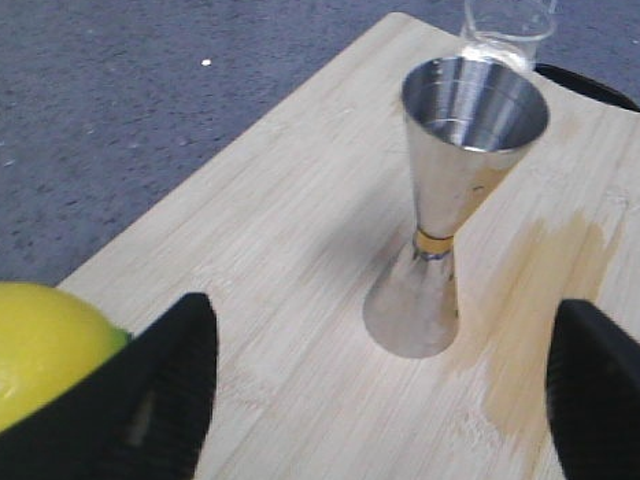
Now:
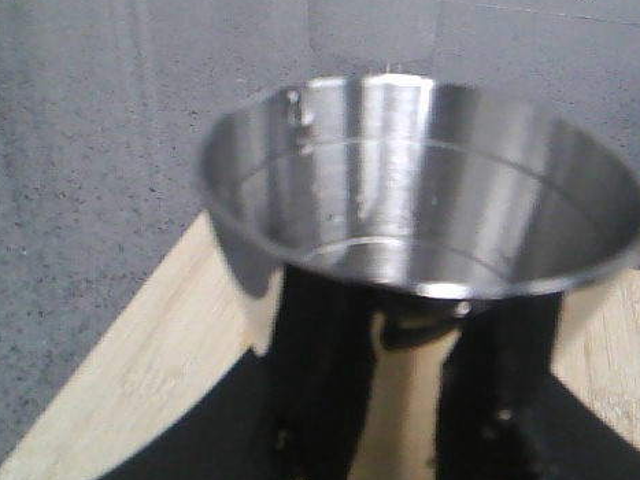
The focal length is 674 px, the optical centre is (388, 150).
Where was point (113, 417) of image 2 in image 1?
[320, 115]
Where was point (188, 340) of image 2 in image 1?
[365, 90]
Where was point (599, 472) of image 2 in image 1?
on the gripper
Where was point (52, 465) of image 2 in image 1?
[288, 128]
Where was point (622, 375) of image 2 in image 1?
[636, 182]
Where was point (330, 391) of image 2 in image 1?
on the gripper
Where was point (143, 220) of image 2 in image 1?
[343, 15]
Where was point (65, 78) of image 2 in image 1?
out of view
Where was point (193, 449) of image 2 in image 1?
on the gripper
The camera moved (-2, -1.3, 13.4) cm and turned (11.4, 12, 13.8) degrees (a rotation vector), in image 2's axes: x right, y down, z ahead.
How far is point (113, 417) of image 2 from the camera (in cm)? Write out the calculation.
Same point in image 1: (320, 115)
Lens distortion: small
Corrected for the turn = (320, 115) rotated by (-11.4, -12, -13.8) degrees = (181, 287)
Shift in y = 287 − 417 = -130 px
Pixels from centre = 287 − 150 = 137 px
Depth = (focal length × move down − pixels from centre × move ahead) / shift = (674 × (-1.3) − 137 × 13.4) / (-130) = (-876.2 − 1835.8) / (-130) = -2712 / (-130) = 20.9 cm
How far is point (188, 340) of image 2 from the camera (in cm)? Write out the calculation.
Same point in image 1: (365, 90)
Lens distortion: small
Corrected for the turn = (365, 90) rotated by (-11.4, -12, -13.8) degrees = (223, 249)
Shift in y = 249 − 340 = -91 px
Pixels from centre = 249 − 150 = 99 px
Depth = (focal length × move down − pixels from centre × move ahead) / shift = (674 × (-1.3) − 99 × 13.4) / (-91) = (-876.2 − 1326.6) / (-91) = -2202.8 / (-91) = 24.2 cm
